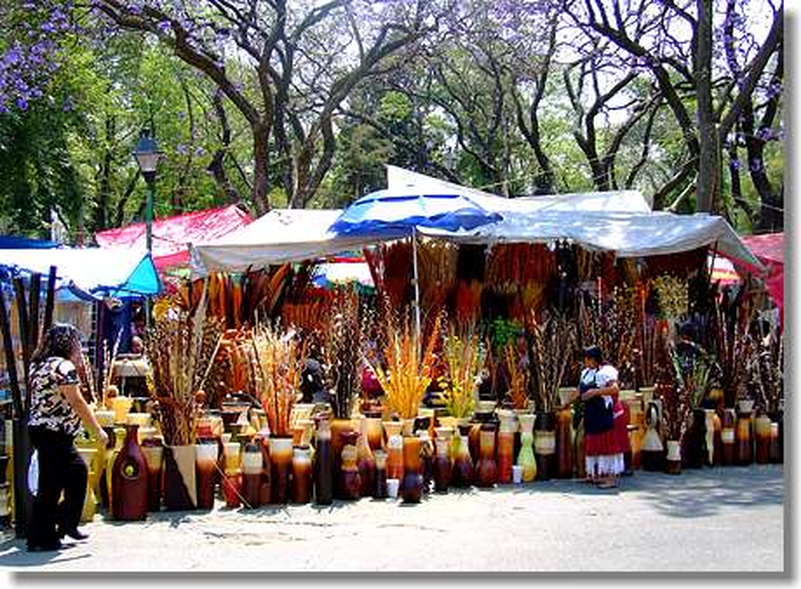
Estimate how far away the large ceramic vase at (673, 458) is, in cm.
728.5
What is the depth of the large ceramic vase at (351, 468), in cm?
636.7
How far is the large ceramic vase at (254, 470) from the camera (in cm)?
618.8
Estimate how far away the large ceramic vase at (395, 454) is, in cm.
650.4
